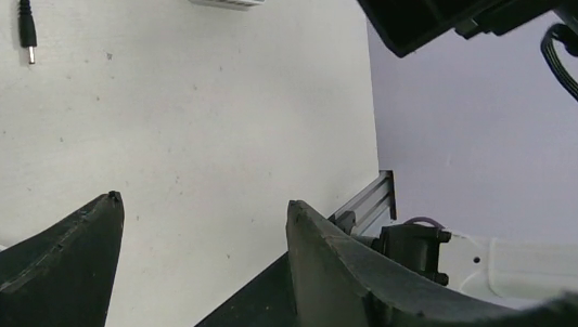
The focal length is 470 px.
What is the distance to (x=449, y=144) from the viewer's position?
0.826m

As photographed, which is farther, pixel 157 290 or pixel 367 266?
pixel 157 290

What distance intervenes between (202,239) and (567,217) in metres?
0.620

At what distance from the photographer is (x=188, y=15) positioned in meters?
0.376

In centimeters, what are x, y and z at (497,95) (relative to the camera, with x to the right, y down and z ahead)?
(31.7, -10.5, 77.6)

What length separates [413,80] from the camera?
2.703 feet

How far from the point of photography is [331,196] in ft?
2.123

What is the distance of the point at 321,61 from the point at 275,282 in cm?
28.9

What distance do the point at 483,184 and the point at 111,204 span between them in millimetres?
775

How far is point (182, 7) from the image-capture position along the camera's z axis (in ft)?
1.216

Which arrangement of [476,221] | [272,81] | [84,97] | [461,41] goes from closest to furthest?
[84,97] < [272,81] < [461,41] < [476,221]

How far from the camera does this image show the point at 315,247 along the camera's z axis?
10.7cm

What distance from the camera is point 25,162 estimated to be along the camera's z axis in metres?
0.245

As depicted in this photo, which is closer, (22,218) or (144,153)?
(22,218)

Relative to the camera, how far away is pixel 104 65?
0.297 m

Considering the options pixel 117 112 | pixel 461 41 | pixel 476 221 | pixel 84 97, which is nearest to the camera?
pixel 84 97

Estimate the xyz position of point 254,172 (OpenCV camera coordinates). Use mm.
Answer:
(-36, 9, 469)

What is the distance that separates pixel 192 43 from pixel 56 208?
183mm

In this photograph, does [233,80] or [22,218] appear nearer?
[22,218]

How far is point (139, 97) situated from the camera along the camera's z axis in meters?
0.326

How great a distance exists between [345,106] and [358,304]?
2.070ft

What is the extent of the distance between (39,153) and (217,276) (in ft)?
0.679

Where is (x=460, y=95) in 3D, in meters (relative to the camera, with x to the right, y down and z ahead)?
(0.271, -0.110, 0.799)
